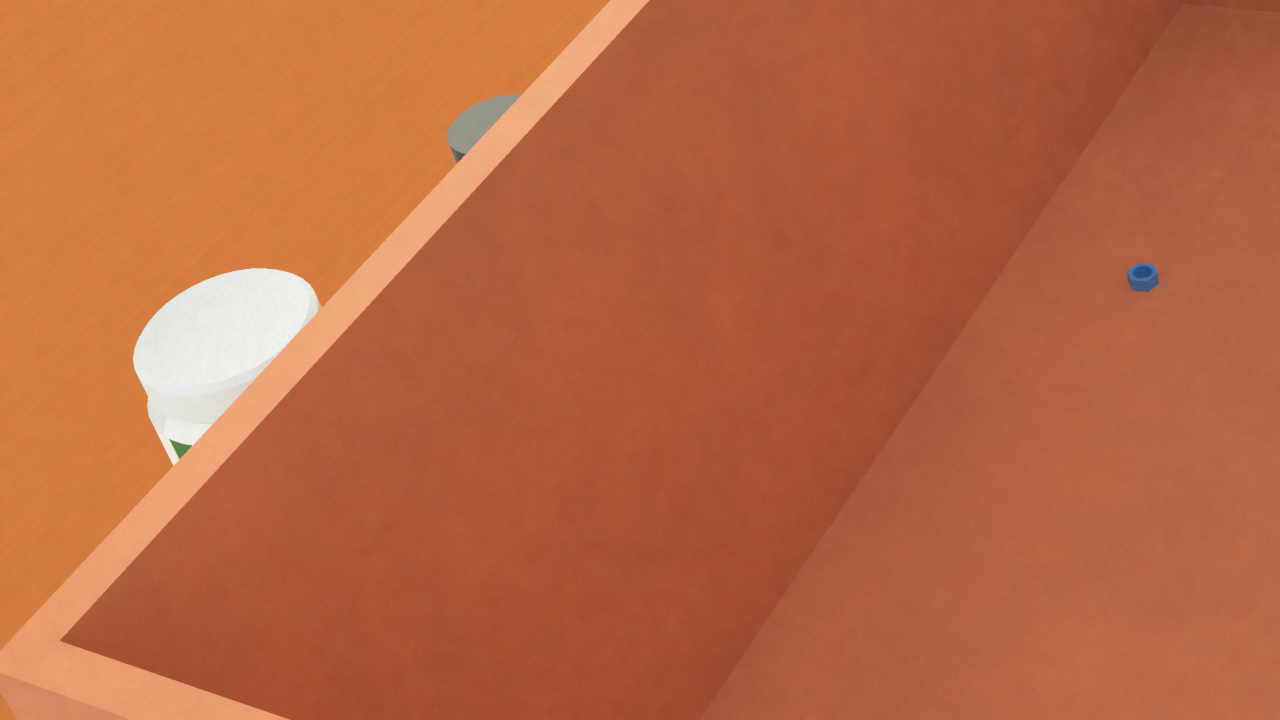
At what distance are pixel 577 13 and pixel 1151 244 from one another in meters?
0.66

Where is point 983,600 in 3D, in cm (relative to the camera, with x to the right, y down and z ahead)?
(10.8, 7.5, 72.5)

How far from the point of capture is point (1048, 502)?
2.462ft

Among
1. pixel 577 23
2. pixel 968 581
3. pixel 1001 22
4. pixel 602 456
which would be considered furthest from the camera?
pixel 577 23

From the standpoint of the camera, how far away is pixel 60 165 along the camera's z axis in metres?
1.13

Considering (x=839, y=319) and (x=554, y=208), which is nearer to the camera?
(x=554, y=208)

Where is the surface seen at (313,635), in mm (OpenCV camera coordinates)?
(-78, 66, 551)

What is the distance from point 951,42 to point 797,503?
0.17 meters

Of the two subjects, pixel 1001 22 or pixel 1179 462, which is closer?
pixel 1179 462

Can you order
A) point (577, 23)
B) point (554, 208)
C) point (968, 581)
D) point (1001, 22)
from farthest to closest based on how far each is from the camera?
point (577, 23)
point (1001, 22)
point (968, 581)
point (554, 208)

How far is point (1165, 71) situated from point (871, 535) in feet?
0.88

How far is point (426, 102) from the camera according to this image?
1.34 m

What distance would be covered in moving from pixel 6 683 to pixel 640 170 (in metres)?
0.23

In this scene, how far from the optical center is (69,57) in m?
1.12

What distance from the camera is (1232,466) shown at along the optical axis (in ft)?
2.44

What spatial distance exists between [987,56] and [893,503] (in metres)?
0.16

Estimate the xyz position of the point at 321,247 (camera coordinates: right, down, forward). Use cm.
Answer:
(-17.8, -6.3, 129.2)

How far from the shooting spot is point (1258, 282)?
807 millimetres

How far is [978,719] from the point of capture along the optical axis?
0.69 metres

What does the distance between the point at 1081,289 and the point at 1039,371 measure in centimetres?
4.5

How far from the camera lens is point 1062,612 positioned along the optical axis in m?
0.71

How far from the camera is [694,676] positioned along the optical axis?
2.324 ft

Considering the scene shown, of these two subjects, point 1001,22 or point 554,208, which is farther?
point 1001,22
